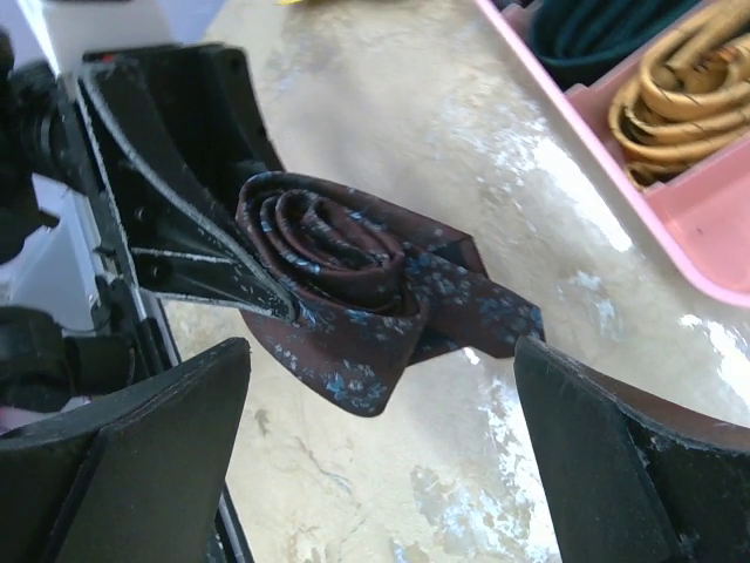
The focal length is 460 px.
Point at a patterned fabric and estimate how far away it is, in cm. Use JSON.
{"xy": [391, 286], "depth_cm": 18.4}
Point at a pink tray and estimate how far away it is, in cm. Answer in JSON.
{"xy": [696, 214], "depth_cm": 24.0}
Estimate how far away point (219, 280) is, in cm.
21.0
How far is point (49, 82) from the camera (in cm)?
22.2
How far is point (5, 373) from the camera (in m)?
0.369
